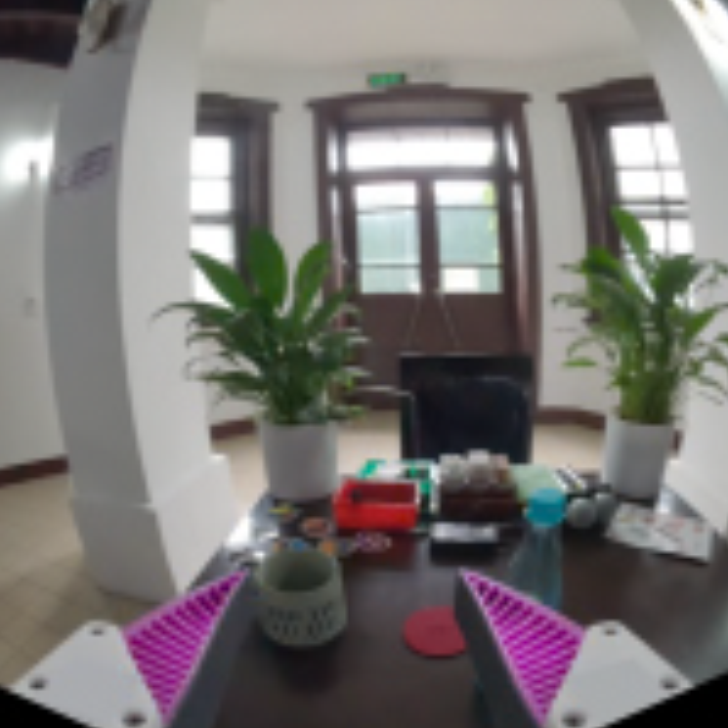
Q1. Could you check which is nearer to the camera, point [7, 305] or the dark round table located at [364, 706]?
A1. the dark round table located at [364, 706]

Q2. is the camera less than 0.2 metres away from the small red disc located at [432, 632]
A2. no

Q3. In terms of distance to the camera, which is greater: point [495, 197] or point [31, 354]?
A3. point [495, 197]

